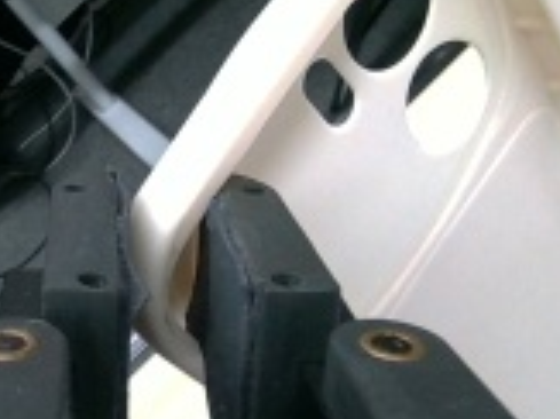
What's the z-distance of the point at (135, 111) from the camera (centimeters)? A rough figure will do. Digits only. 160
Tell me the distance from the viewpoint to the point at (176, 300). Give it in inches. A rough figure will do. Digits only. 4
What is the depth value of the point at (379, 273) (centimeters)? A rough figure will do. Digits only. 17
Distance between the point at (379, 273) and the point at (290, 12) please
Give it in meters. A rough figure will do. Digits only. 0.07
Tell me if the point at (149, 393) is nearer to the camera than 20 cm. No.
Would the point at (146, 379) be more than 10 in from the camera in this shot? Yes.
